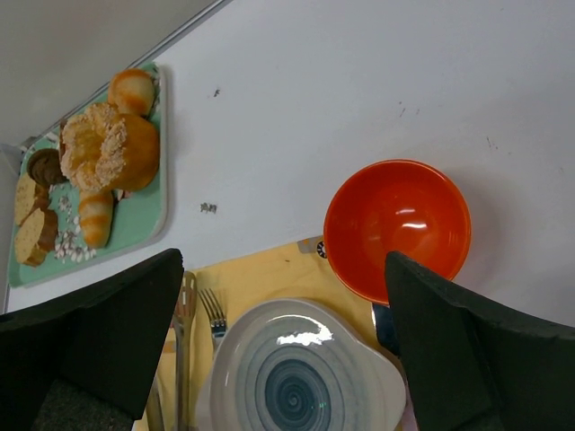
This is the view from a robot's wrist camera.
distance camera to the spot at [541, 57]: 11.3 in
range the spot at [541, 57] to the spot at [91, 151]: 20.6 in
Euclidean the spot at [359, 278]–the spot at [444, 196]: 3.5 in
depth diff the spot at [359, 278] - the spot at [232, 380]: -3.4 in
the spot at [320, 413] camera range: 12.2 in
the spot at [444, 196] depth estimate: 10.2 in
